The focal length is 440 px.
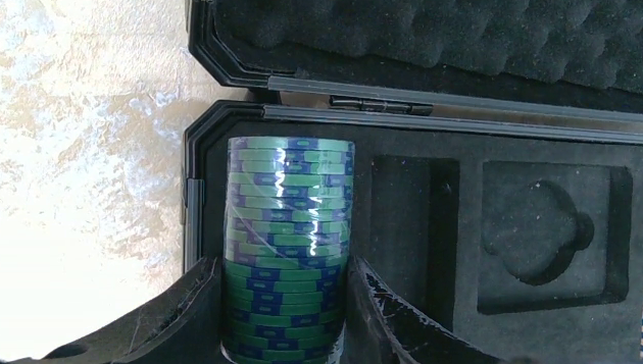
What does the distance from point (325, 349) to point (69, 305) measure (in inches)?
4.79

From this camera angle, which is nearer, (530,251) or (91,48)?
(91,48)

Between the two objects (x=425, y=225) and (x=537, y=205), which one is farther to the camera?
(x=537, y=205)

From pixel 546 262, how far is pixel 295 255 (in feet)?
0.542

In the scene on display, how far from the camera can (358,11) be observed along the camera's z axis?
158 millimetres

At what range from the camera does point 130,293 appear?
0.619ft

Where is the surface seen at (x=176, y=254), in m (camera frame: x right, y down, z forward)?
(-0.066, 0.033, 0.195)

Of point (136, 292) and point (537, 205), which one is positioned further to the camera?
point (537, 205)

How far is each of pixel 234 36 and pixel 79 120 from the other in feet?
0.267

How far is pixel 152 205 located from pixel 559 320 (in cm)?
19.4

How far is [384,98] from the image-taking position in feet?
0.544

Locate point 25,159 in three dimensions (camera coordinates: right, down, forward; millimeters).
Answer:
(-120, -9, 173)

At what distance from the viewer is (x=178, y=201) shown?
0.194 metres

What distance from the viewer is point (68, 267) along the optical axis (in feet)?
0.590

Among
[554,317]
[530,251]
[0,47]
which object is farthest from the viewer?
[530,251]

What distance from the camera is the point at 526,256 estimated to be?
223 millimetres

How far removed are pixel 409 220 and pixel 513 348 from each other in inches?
2.90

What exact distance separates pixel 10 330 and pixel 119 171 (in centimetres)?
7.8

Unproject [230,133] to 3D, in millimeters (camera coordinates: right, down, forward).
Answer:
(-32, -17, 151)

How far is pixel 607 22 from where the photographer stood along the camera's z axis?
19.2cm

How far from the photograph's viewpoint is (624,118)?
20.9cm

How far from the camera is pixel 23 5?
17.1 cm

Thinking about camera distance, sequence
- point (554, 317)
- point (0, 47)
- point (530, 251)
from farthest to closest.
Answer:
point (530, 251) → point (554, 317) → point (0, 47)
